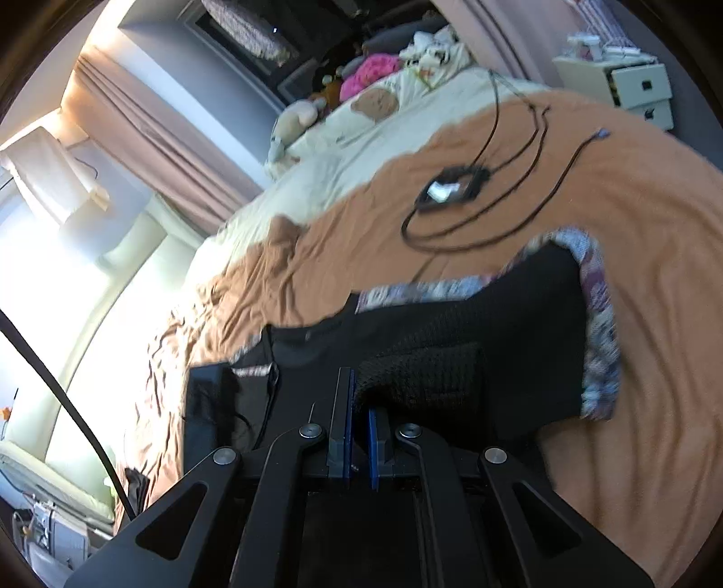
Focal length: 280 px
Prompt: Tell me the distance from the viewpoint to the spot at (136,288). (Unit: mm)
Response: about 1070 millimeters

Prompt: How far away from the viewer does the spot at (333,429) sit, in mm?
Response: about 76 millimeters

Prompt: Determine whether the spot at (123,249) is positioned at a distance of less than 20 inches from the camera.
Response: no

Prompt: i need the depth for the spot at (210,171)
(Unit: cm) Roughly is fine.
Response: about 117 centimeters

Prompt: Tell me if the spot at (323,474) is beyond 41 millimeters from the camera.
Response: yes

